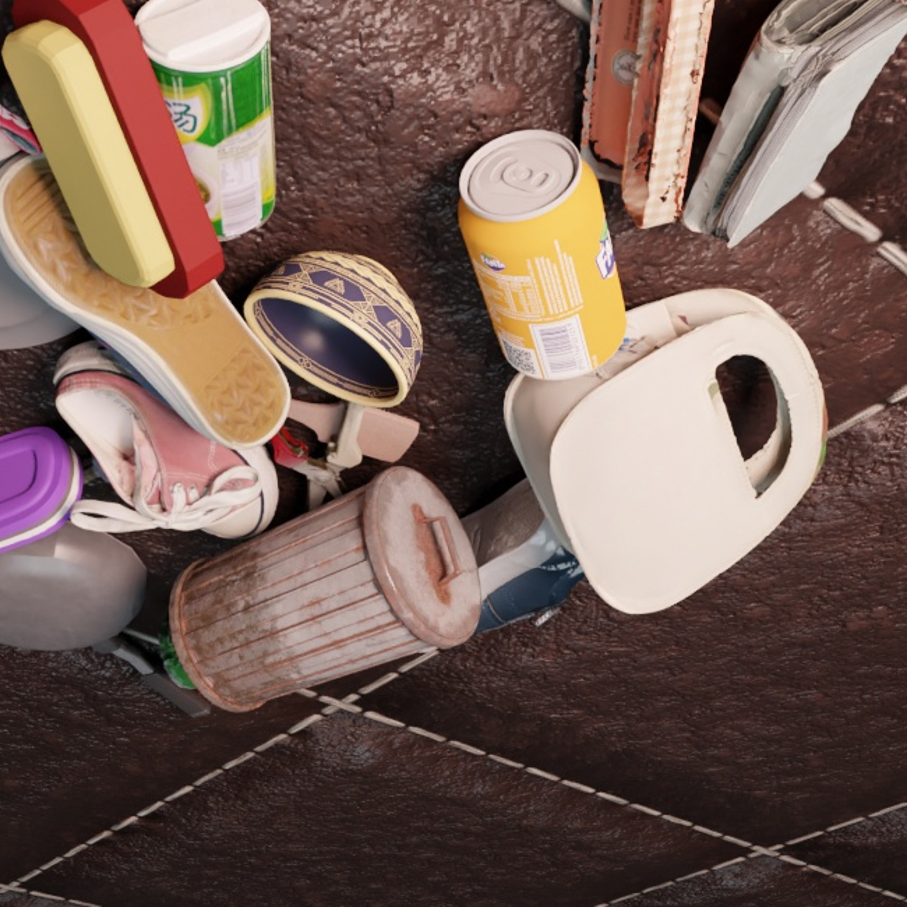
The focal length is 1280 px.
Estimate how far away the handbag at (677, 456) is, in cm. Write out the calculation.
Edge pixels: (546, 520), (814, 362)
Real size parallel to the image plane ≈ 20.6 cm
Size in the image = sqrt((814 - 546)^2 + (520 - 362)^2) = 311 px
Depth = focal length * real size / size in the image = 1280 * 20.6 / 311 = 84.8 cm
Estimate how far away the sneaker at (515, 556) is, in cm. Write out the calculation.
Edge pixels: (475, 511), (542, 619)
Real size parallel to the image plane ≈ 9.9 cm
Size in the image = sqrt((542 - 475)^2 + (619 - 511)^2) = 127 px
Depth = focal length * real size / size in the image = 1280 * 9.9 / 127 = 99.8 cm
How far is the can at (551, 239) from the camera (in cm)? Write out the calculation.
Edge pixels: (514, 131), (570, 379)
Real size parallel to the image plane ≈ 14.9 cm
Size in the image = sqrt((570 - 514)^2 + (379 - 131)^2) = 254 px
Depth = focal length * real size / size in the image = 1280 * 14.9 / 254 = 75.1 cm
